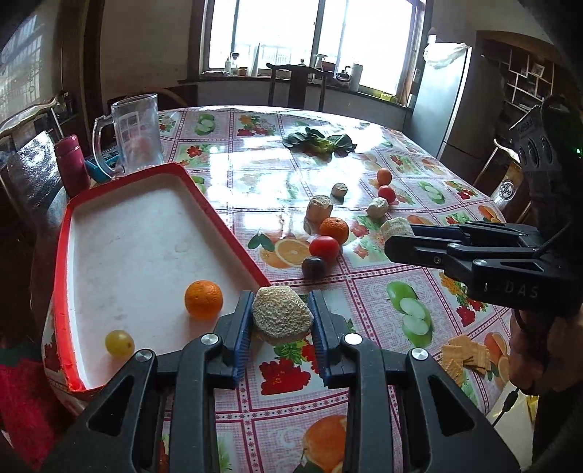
### What's the camera depth reading for the red-rimmed tray at (188, 233)?
A. 25.6 cm
B. 16.6 cm
C. 10.8 cm
D. 39.5 cm
A.

### Going by depth from the camera, is the dark fruit at (313, 267) the nearer one relative to the yellow fruit at (119, 342)?
A. Yes
B. No
B.

### Depth order question: does the patterned tablecloth at (383, 291) come after the surface at (272, 75) going away from the camera?
A. No
B. Yes
A.

### camera distance: the surface at (164, 148) less than the surface at (460, 306)?
A. Yes
B. No
B.

### Work out which of the surface at (406, 93) and the surface at (237, 164) is closer to the camera.
A. the surface at (237, 164)
B. the surface at (406, 93)
A.

### Say whether the surface at (200, 83) is located less than 83 cm from the camera that shot this.
A. Yes
B. No
B.

### What's the depth to the surface at (110, 152)?
A. 22.7 cm
B. 34.9 cm
B.

